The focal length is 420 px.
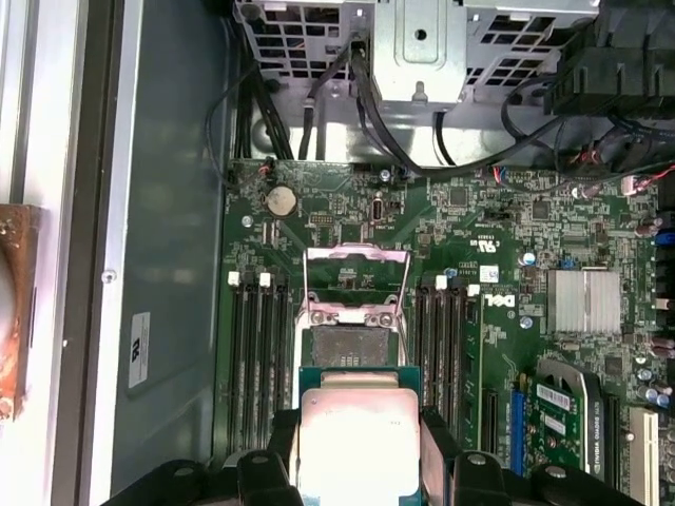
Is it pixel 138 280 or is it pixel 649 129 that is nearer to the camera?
pixel 138 280

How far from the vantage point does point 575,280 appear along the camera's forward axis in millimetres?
280

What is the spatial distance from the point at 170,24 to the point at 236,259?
0.488 ft

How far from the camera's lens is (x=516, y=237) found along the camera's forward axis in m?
0.290

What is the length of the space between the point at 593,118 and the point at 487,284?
0.437ft

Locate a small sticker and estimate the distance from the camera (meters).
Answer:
(140, 354), 0.177 meters

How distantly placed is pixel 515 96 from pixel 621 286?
15.7 cm

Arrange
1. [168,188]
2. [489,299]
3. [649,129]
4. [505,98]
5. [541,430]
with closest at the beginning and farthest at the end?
[168,188] < [649,129] < [541,430] < [489,299] < [505,98]

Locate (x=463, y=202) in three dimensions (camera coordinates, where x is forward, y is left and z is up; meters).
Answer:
(0.292, -0.089, 0.038)

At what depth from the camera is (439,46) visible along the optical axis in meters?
0.214

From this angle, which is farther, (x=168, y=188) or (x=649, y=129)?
(x=649, y=129)

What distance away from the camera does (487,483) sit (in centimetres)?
9.8

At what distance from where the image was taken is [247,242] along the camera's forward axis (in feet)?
0.951

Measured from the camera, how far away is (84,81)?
142 mm

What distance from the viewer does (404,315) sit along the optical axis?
286mm

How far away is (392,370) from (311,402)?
0.033 metres

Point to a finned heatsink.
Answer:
(582, 302)

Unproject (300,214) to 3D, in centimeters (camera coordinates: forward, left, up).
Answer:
(29.1, 2.4, 3.0)

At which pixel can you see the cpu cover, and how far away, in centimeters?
(357, 250), 28.3 centimeters

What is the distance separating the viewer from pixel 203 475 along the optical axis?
10.3cm
